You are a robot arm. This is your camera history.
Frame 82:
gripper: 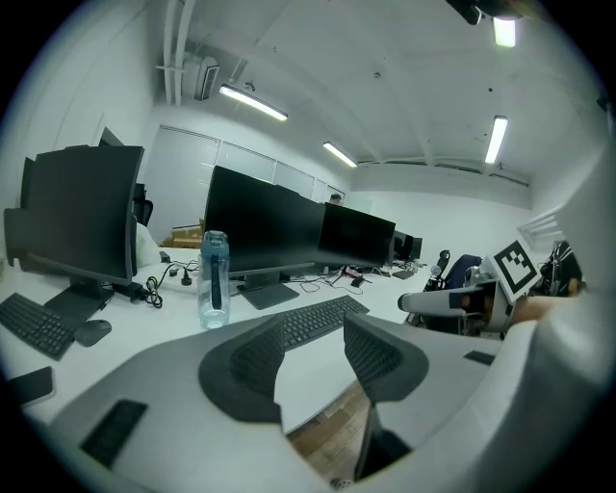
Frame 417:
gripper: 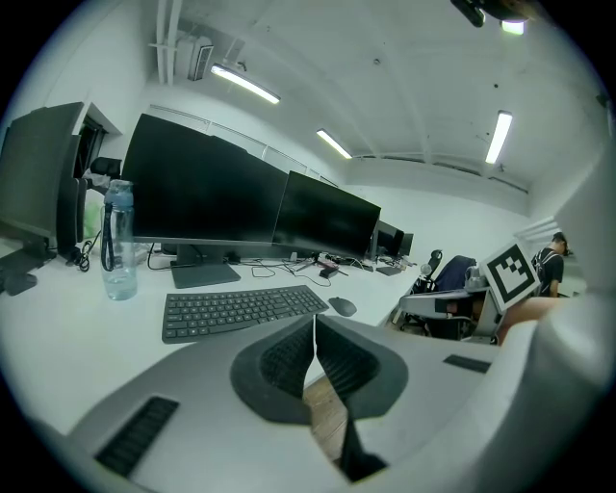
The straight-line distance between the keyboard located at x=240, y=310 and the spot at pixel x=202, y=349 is 0.29 m.
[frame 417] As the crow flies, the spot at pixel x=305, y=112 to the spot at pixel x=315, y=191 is 3.71 m.
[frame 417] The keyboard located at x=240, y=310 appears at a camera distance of 0.30 m.
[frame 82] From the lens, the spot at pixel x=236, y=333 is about 0.07 m away.
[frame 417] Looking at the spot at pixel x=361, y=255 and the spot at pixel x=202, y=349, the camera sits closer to the spot at pixel x=202, y=349.
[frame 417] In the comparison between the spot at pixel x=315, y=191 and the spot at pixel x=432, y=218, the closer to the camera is the spot at pixel x=315, y=191.
